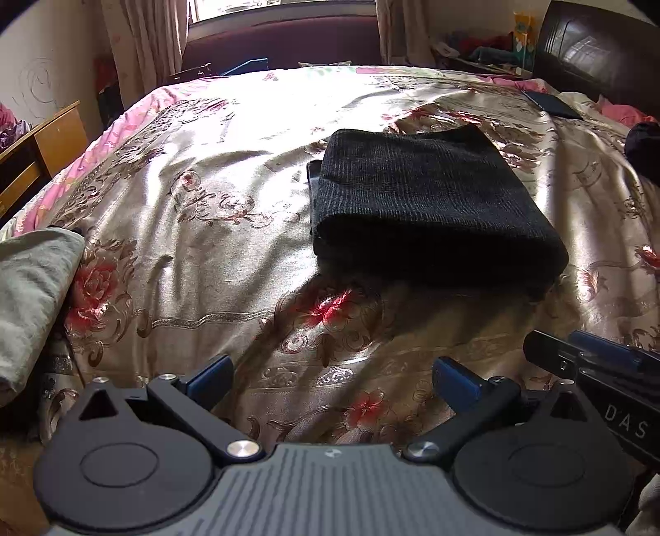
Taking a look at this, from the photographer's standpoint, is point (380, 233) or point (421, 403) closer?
point (421, 403)

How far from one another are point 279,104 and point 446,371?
0.658m

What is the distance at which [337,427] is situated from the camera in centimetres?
17.6

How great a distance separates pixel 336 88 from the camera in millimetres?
674

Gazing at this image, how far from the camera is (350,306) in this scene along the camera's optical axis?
229 millimetres

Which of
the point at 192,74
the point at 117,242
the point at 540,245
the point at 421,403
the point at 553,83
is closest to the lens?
the point at 421,403

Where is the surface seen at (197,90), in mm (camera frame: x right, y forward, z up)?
(-499, 890, 733)

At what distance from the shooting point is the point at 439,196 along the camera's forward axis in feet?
0.843

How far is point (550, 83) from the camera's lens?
0.970m

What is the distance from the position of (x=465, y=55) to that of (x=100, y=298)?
7.257 ft

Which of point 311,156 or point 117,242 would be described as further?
point 311,156

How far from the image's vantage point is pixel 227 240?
269 millimetres

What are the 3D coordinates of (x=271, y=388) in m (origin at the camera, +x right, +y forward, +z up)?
(-0.041, 0.195, -0.067)

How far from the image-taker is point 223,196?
0.312 meters

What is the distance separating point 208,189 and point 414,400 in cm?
30.4

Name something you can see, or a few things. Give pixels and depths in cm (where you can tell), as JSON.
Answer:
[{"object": "floral bedspread", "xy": [206, 230], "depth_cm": 27.8}, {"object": "grey-green cloth", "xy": [29, 292]}, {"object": "black pants", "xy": [425, 201], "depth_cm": 24.9}]

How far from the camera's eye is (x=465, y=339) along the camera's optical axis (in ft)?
0.667

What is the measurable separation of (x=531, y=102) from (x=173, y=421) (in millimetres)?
1087
